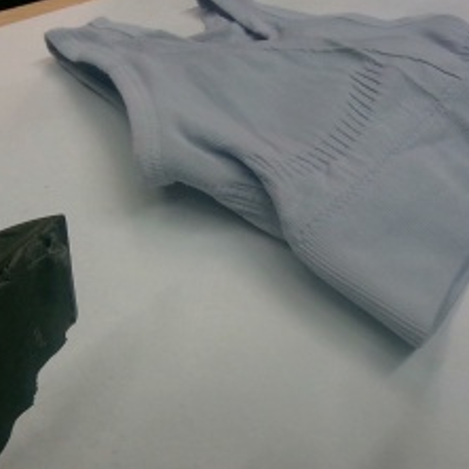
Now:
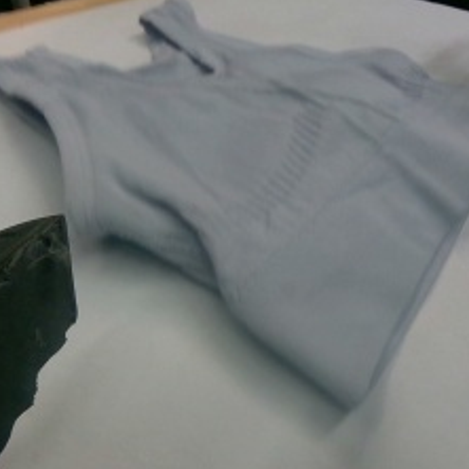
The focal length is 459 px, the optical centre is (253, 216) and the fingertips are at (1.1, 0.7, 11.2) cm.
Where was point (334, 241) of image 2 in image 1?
[395, 192]
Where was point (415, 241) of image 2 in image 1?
out of view
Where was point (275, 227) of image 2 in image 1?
[336, 176]
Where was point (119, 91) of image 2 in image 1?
[179, 54]
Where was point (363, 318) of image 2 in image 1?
[425, 265]
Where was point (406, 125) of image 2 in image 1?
[468, 83]
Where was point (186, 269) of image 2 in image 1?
[248, 216]
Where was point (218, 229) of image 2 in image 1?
[280, 177]
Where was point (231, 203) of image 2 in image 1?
[291, 154]
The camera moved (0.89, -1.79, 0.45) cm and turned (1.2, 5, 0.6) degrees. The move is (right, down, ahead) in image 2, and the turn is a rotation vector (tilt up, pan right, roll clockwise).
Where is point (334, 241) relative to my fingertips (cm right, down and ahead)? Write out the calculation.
Same point in image 1: (395, 192)
Lens distortion: small
Without the rotation = (395, 192) rotated by (-1.2, -5, -0.6) degrees = (352, 201)
Shift in y = 201 - 241 = -40 px
Pixels from centre = 201 - 216 = -15 px
Depth = (focal length * move down - pixels from centre * move ahead) / shift = (459 * (-1.79) - (-15) * 0.45) / (-40) = (-821.61 - (-6.75)) / (-40) = -814.86 / (-40) = 20.4 cm
Right of the camera = (x - centre x) * depth / focal length = (334 - 253) * 20.4 / 459 = 3.6 cm
Down from the camera = (y - centre y) * depth / focal length = (241 - 216) * 20.4 / 459 = 1.1 cm
From the fingertips = (right, down, depth) - fingertips = (3.6, 1.1, 20.4) - (1.1, 0.7, 11.2) = (2.5, 0.4, 9.2) cm
Between the fingers? no
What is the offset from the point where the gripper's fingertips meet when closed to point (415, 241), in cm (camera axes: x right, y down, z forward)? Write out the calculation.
Same point in image 1: out of view, so can't triangulate
Estimated depth: about 22.7 cm
Right of the camera = (x - centre x) * depth / focal length = (415 - 253) * 22.7 / 459 = 8.0 cm
Down from the camera = (y - centre y) * depth / focal length = (241 - 216) * 22.7 / 459 = 1.2 cm
From the fingertips = (right, down, depth) - fingertips = (8.0, 1.2, 22.7) - (1.1, 0.7, 11.2) = (6.9, 0.5, 11.5) cm
Between the fingers? no
